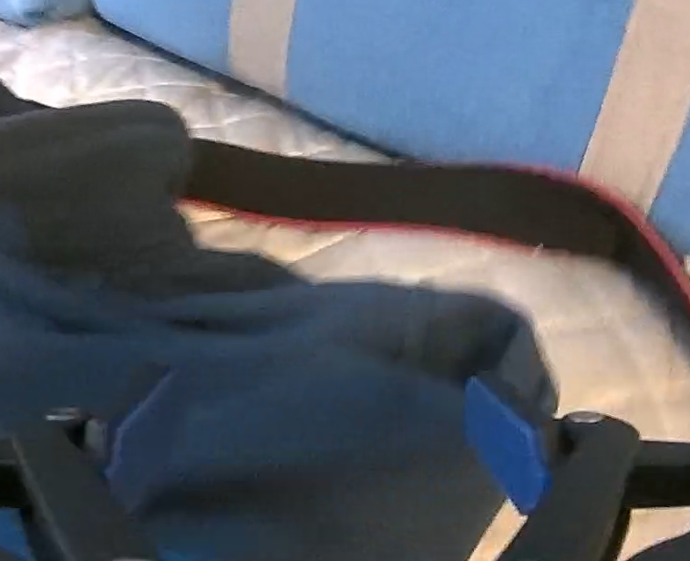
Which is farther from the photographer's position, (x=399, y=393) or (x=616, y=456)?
(x=399, y=393)

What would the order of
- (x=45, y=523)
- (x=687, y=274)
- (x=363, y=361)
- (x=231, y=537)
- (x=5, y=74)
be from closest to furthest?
(x=45, y=523) < (x=231, y=537) < (x=363, y=361) < (x=687, y=274) < (x=5, y=74)

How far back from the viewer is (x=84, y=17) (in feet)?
1.52

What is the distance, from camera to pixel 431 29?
0.31 metres

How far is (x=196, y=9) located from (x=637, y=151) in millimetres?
278

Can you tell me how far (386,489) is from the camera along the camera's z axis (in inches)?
7.58

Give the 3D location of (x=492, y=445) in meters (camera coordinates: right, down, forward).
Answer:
(0.026, 0.029, 0.114)

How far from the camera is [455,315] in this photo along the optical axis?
0.787 ft

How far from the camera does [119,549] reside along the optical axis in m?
0.06

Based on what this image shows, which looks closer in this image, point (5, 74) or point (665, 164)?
point (665, 164)

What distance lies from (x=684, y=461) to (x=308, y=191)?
27.4 cm

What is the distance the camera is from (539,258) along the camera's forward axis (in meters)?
0.32

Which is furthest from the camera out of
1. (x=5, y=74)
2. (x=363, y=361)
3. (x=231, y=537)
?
(x=5, y=74)

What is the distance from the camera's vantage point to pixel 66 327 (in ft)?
0.82

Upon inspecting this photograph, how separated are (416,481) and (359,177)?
0.18 m

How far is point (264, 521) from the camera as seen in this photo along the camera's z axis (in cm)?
18.6

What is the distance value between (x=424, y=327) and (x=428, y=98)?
14.7cm

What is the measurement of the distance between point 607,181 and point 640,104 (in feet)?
0.14

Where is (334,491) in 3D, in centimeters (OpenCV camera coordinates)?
(-0.3, 6.3, 19.3)

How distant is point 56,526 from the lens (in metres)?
0.07

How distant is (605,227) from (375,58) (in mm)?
147

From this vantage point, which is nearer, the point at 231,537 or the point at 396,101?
the point at 231,537

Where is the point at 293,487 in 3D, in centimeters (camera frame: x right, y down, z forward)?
(-1.5, 6.2, 19.3)
